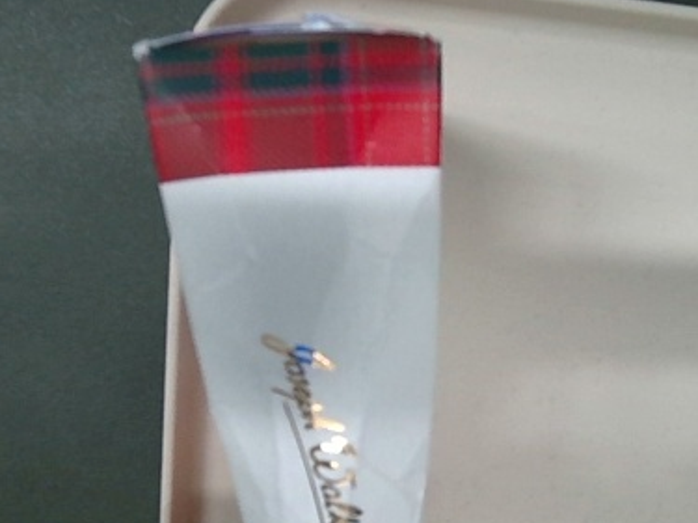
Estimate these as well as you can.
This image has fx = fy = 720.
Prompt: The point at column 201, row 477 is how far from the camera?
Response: 8 inches.

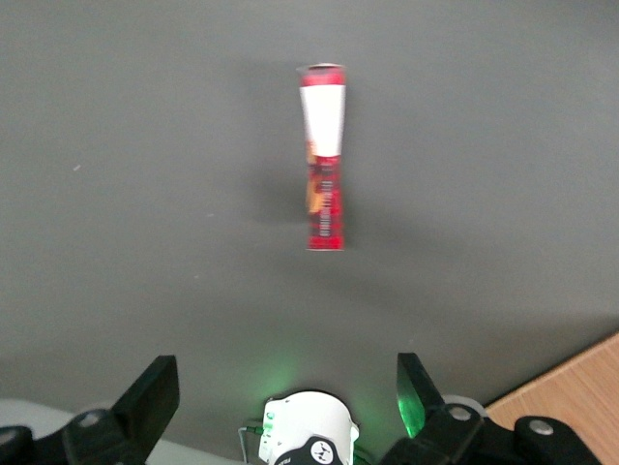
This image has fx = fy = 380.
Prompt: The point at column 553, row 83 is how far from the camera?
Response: 18 inches.

